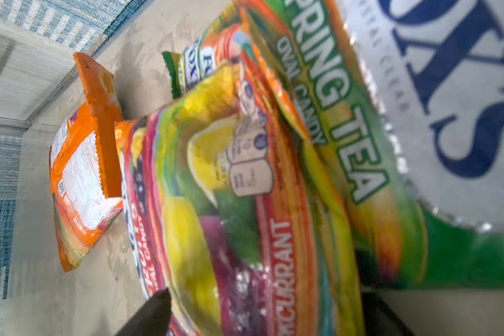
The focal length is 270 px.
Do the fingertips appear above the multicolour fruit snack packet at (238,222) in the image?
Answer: no
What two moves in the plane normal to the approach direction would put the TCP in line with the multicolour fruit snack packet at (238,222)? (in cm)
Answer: 0.6 left, 4.1 up
